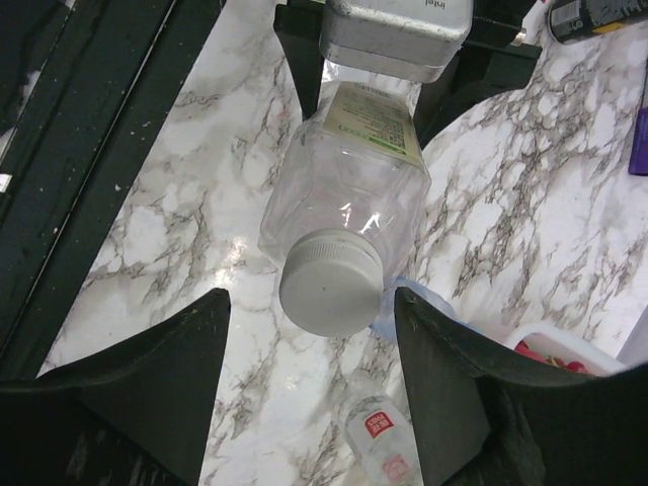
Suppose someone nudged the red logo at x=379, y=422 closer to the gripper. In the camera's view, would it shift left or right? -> left
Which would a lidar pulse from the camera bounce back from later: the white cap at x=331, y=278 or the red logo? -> the red logo
